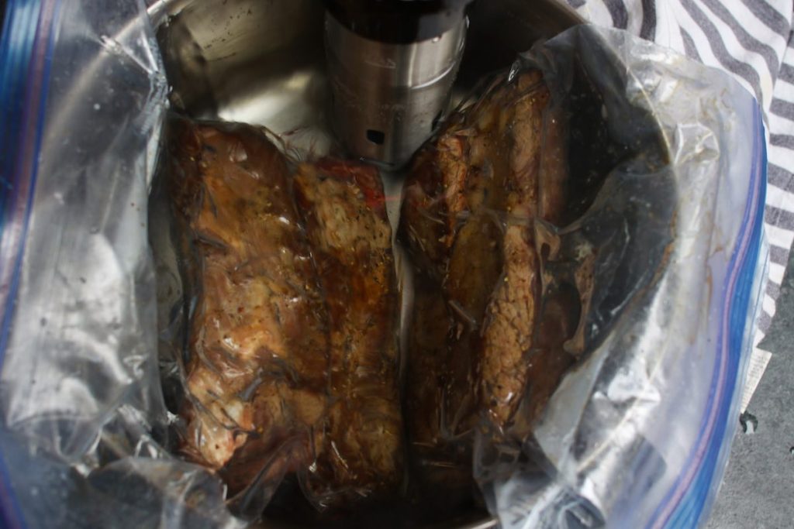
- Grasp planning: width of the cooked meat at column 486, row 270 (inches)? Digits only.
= 2.9
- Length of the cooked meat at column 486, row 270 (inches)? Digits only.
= 6.7
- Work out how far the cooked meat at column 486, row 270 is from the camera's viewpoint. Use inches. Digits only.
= 16.5
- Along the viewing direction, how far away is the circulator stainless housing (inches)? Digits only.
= 17.4
